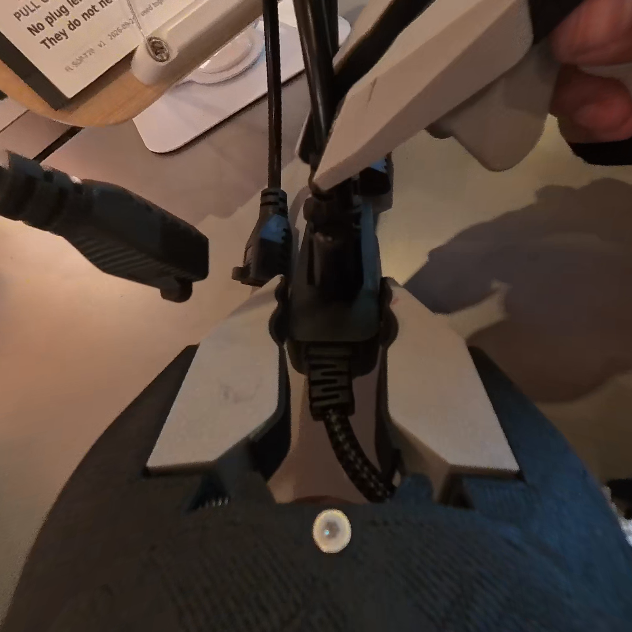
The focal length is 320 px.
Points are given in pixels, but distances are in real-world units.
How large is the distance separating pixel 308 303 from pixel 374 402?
0.079 metres

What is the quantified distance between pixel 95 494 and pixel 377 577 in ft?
0.169

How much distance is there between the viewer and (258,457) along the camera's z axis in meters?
0.072

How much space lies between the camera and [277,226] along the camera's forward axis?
188mm

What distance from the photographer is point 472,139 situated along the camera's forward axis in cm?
9.7

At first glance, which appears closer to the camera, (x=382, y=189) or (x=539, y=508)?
(x=539, y=508)

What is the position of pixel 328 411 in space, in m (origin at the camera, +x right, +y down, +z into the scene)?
(0.005, 0.033, 0.112)

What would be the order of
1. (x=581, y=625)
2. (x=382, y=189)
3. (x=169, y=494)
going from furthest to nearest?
(x=382, y=189)
(x=169, y=494)
(x=581, y=625)

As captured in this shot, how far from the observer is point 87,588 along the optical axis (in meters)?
0.050

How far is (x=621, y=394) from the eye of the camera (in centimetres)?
14.2

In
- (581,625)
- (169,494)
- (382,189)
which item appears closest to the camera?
(581,625)

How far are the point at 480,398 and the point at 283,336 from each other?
0.219ft

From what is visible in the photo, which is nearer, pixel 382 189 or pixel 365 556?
pixel 365 556

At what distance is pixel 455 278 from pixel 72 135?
43.4 cm

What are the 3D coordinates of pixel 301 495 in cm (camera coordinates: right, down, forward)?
(-0.6, 9.0, 16.6)

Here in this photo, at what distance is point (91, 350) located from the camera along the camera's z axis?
0.784 ft

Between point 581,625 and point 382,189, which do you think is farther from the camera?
point 382,189

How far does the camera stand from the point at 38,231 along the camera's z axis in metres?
0.307

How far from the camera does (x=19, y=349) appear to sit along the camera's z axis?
0.257m

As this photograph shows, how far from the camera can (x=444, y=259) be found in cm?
19.0

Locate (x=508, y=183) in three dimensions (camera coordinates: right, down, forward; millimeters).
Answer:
(126, -87, 196)

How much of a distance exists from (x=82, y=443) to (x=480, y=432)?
23.8 centimetres
